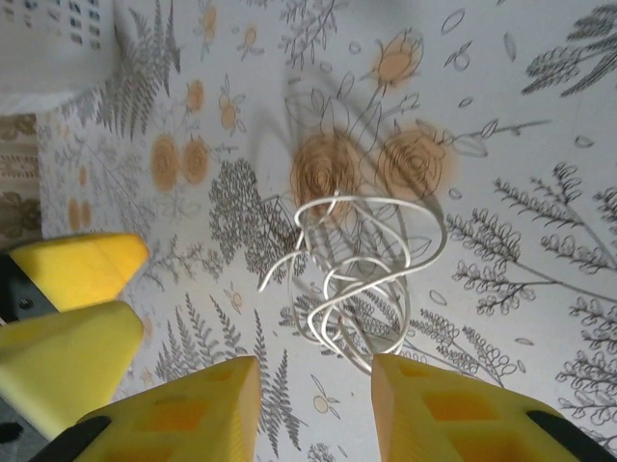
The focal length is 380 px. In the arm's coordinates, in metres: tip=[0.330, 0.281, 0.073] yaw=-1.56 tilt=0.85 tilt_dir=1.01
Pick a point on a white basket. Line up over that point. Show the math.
White basket: at (59, 48)
Going straight down, the gripper lands at: (427, 325)
Error right in the image ≈ -0.239 m
Error up in the image ≈ 0.163 m
Image right, in the arm's axes = (cos(yaw), sin(yaw)) = (cos(-1.56), sin(-1.56)) = (0.011, -1.000)
Image up, in the arm's axes = (-sin(yaw), cos(yaw)) = (1.000, 0.011)
Move = error right * image right + error up * image up = -0.239 * (0.011, -1.000) + 0.163 * (1.000, 0.011) = (0.160, 0.241) m
Goal = tip + move = (0.330, 0.281) + (0.160, 0.241) = (0.490, 0.522) m
Length of the move = sqrt(0.160^2 + 0.241^2) = 0.289 m
Lined up already (within 0.02 m)? 0.289 >= 0.02, so no
